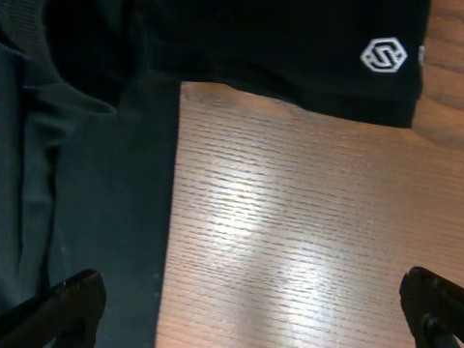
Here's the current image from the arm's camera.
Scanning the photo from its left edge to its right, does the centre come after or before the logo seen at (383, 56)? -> Before
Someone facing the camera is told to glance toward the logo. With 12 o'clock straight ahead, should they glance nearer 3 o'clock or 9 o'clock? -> 9 o'clock
